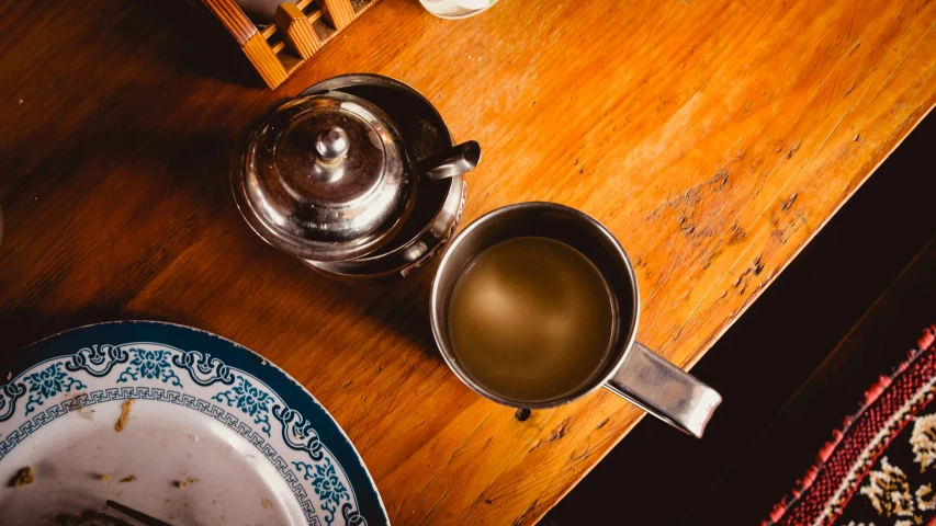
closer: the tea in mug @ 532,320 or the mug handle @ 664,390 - the mug handle
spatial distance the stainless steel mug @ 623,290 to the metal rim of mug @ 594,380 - 0.05 metres
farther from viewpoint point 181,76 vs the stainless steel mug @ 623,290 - point 181,76
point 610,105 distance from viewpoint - 0.32 metres
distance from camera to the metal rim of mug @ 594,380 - 0.24 metres
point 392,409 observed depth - 0.30 metres
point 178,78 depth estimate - 0.31 metres
